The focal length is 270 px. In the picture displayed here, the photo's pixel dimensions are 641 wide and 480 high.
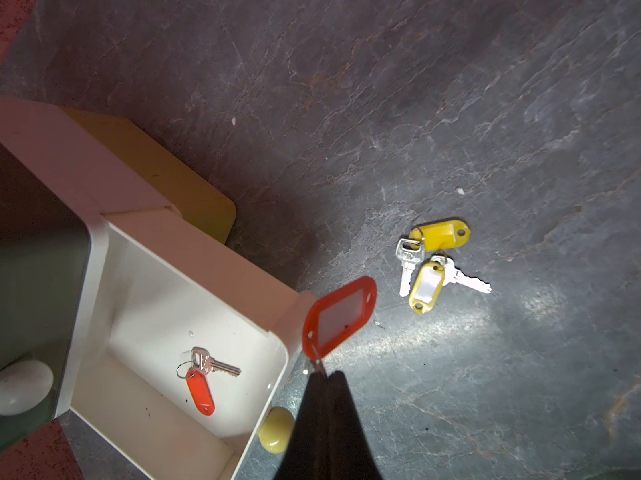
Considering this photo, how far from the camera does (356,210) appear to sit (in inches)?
10.12

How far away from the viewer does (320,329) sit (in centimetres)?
9.7

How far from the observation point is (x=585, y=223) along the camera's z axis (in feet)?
0.640

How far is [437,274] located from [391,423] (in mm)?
164

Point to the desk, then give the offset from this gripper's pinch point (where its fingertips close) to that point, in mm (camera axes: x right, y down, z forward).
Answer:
(549, 125), offset (165, -127, 95)

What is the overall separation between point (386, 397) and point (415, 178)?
211 mm

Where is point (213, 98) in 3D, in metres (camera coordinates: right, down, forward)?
(-0.115, -0.143, 0.291)

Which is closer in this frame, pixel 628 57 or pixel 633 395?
pixel 628 57

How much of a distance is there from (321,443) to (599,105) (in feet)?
0.852

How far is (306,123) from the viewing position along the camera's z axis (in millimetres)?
259

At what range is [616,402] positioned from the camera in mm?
209

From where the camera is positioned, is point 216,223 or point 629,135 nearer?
point 629,135

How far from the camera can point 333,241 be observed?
0.272 meters

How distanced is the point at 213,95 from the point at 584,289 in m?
0.376

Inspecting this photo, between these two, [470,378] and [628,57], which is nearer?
[628,57]

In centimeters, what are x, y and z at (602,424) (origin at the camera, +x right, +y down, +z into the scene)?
(22.8, 13.9, 21.6)

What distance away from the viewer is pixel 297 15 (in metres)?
0.242

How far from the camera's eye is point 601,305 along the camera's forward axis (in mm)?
201
